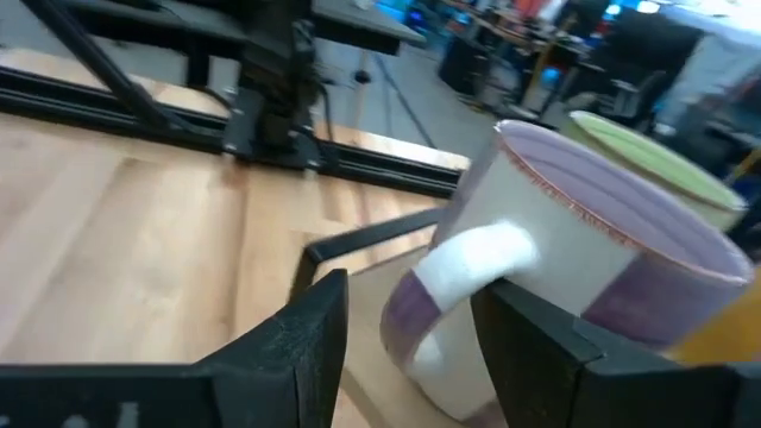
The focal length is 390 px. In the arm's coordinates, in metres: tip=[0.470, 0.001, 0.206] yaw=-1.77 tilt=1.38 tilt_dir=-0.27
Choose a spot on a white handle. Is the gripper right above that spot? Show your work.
White handle: at (477, 257)
Spot straight below the gripper: below the image
Offset right in the image ~ 0.008 m
Offset up in the image ~ -0.008 m, after correcting for the viewing angle (in raw pixels, the point is above the landing spot)
Image right, in the arm's axes = (cos(yaw), sin(yaw)) = (cos(-1.77), sin(-1.77)) = (-0.198, -0.980)
Image up, in the arm's axes = (-sin(yaw), cos(yaw)) = (0.980, -0.198)
Move = offset right * image right + offset up * image up = 0.008 * (-0.198, -0.980) + (-0.008) * (0.980, -0.198) = (-0.009, -0.006) m
New position = tip + move = (0.470, 0.001) + (-0.009, -0.006) = (0.461, -0.005) m
Length of the move = sqrt((-0.009)**2 + (-0.006)**2) = 0.011 m
Lined up (within 0.02 m)? 0.011 < 0.02, so yes
